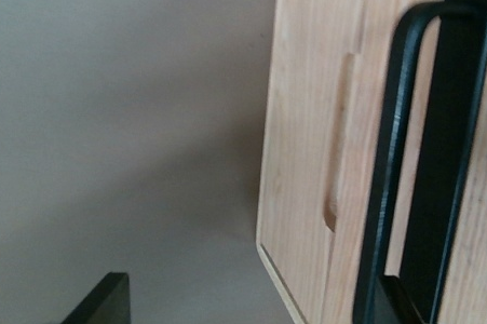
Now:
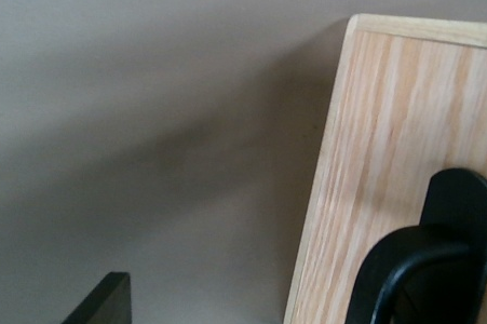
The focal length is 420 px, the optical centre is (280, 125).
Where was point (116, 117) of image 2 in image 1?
[52, 19]
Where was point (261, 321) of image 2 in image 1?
[233, 238]
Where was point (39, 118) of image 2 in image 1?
out of view
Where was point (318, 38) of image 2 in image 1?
out of view
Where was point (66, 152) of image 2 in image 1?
[8, 54]
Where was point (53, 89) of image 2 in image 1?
out of view
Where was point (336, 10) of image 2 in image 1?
out of view
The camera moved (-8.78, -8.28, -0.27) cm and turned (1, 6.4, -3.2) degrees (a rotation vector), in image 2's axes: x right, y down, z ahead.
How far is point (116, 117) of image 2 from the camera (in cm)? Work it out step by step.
In image 1: (52, 19)
Lens distortion: small
Without the rotation = (52, 19) rotated by (-1, -6.4, 3.2) degrees = (-5, 5)
Parallax in x = -5 - 116 = -121 px
Pixels from centre = -5 - 280 = -285 px
Depth = (focal length * move right - pixels from centre * move ahead) / parallax = (420 * (-8.78) - (-285) * (-0.27)) / (-121) = (-3687.6 - 76.95) / (-121) = -3764.55 / (-121) = 31.1 cm
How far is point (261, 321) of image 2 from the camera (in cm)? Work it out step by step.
In image 1: (233, 238)
Lens distortion: small
Without the rotation = (233, 238) rotated by (-1, -6.4, 3.2) degrees = (178, 244)
Parallax in x = 178 - 261 = -83 px
Pixels from centre = 178 - 280 = -102 px
Depth = (focal length * move right - pixels from centre * move ahead) / parallax = (420 * (-8.78) - (-102) * (-0.27)) / (-83) = (-3687.6 - 27.54) / (-83) = -3715.14 / (-83) = 44.8 cm
